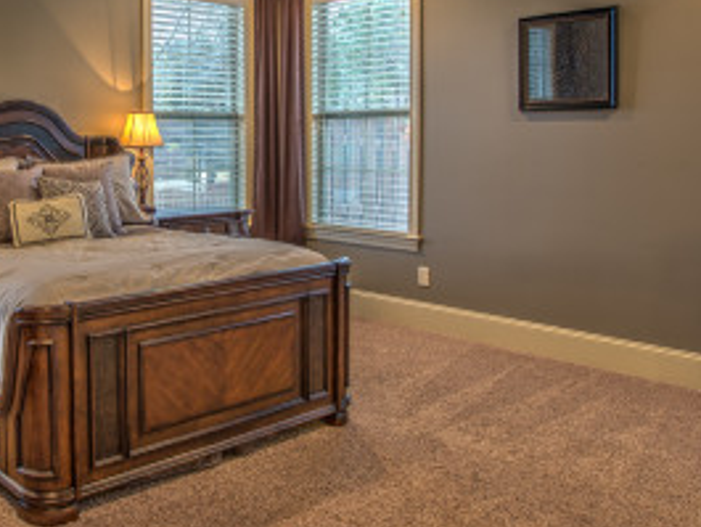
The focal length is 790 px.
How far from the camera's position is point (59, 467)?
257cm

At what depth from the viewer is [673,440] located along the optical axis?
12.4 feet

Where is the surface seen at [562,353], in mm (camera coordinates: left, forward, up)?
(-1127, 4943, -478)

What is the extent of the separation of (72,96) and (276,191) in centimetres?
172

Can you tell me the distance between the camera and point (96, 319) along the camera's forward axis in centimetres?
262

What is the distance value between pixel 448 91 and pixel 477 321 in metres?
1.44

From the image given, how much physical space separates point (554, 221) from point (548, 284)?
0.37 meters

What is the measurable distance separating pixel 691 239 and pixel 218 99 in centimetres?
304

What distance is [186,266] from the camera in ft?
10.0

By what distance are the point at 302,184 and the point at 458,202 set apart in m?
1.18

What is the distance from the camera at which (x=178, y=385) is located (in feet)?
9.67

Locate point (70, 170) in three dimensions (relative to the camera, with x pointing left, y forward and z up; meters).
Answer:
(1.52, 4.06, 0.49)

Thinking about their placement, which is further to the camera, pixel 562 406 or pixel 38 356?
pixel 562 406

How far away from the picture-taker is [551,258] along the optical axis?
16.2ft

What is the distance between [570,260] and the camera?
16.0ft

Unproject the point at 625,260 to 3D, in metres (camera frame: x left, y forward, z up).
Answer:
(-1.40, 4.68, 0.04)

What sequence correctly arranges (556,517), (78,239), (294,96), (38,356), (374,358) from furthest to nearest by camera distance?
1. (294,96)
2. (374,358)
3. (78,239)
4. (556,517)
5. (38,356)

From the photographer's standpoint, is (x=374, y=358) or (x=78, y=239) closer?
(x=78, y=239)

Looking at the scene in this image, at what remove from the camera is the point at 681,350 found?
15.0 feet

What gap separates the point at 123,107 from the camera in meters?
5.00

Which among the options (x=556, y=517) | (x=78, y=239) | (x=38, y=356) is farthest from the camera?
(x=78, y=239)

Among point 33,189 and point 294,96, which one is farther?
point 294,96

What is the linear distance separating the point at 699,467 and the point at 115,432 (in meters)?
2.25
